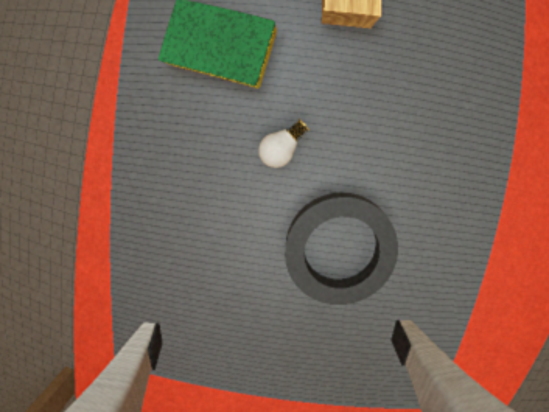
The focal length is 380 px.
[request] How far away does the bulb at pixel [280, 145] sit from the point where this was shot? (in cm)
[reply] Approx. 34.4 centimetres.
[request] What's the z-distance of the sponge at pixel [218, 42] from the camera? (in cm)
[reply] Approx. 32.0 centimetres.
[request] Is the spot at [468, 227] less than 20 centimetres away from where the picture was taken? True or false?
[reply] False.
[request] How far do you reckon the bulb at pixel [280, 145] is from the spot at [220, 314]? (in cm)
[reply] Approx. 20.8 centimetres.
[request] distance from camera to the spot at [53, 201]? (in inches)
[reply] Approx. 47.2 inches.
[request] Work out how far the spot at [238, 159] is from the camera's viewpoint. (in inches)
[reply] Approx. 15.0 inches.
